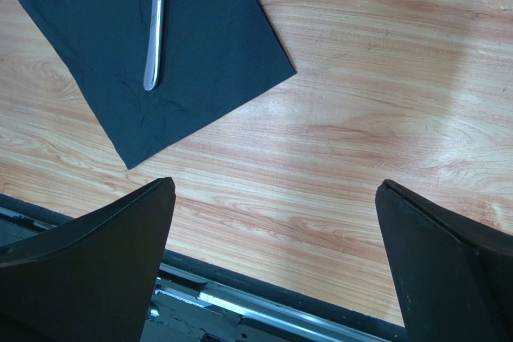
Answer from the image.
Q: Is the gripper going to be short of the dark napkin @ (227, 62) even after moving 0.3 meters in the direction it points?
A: no
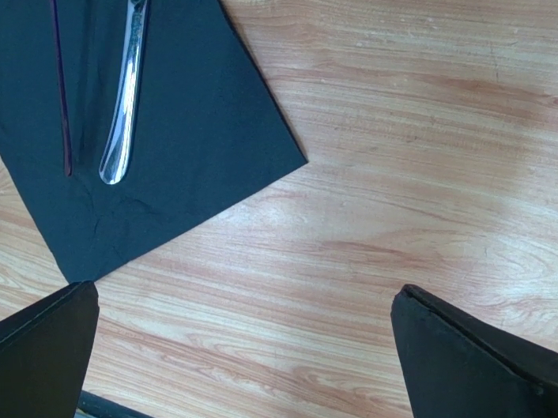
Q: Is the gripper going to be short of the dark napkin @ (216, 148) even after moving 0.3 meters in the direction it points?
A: no
